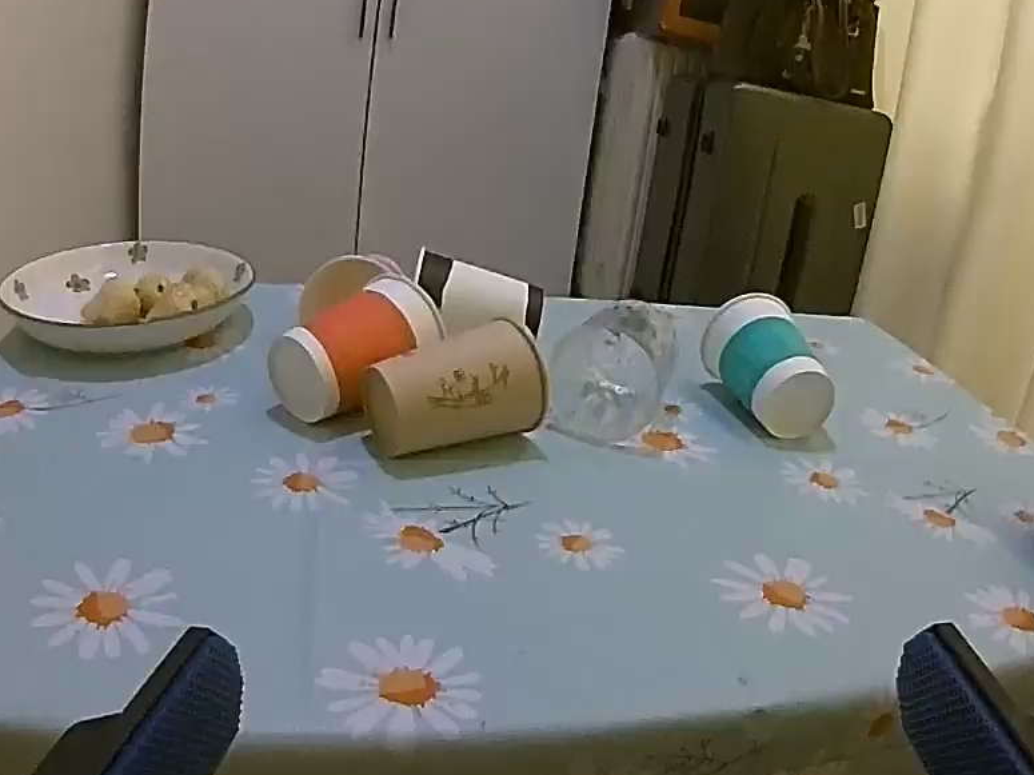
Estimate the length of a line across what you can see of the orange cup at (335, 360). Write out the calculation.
Actual size ~ 11.2 cm
Edge pixels: (277, 397), (431, 302)
Size in pixels = sqrt((431 - 277)**2 + (397 - 302)**2) = 181 px
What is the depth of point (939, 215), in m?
1.378
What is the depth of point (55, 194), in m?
1.191
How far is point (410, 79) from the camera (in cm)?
167.1
